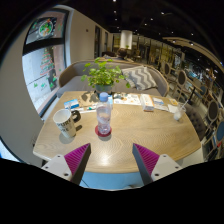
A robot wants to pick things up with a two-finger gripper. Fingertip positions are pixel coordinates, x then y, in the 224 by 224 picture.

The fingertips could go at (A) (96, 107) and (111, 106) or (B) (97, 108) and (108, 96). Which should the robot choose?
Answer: B

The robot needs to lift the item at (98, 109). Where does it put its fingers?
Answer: [[96, 103], [111, 103]]

